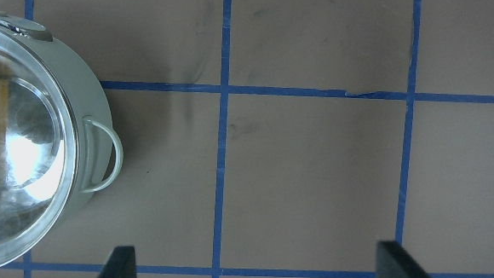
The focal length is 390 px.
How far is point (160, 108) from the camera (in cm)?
49.5
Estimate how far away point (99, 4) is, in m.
0.482
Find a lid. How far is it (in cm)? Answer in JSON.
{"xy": [12, 135], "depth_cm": 40.6}
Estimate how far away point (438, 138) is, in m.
0.505
